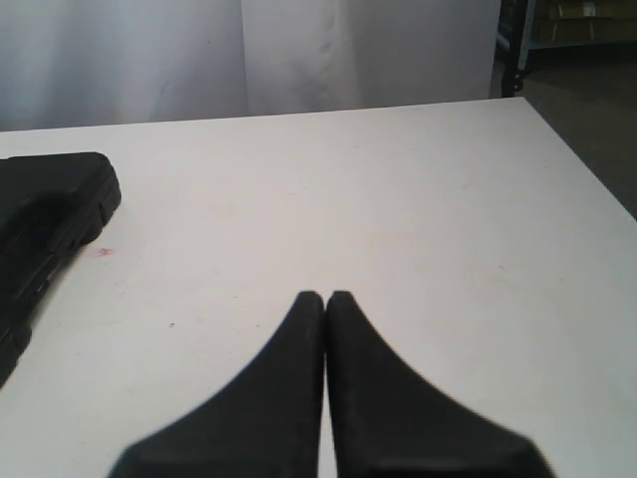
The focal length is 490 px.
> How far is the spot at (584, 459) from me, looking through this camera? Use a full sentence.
The depth of the spot at (584, 459) is 26.6 cm.
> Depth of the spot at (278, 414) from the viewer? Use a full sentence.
The estimated depth of the spot at (278, 414) from the camera is 6.5 cm.
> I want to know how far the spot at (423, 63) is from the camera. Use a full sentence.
The distance from the camera to the spot at (423, 63) is 79.0 cm.
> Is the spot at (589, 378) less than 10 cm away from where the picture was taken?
no
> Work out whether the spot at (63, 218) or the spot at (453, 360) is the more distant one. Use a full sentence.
For the spot at (63, 218) versus the spot at (453, 360), the deeper object is the spot at (63, 218).
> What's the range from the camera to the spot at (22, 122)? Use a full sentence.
From the lens, the spot at (22, 122) is about 81.5 cm away.
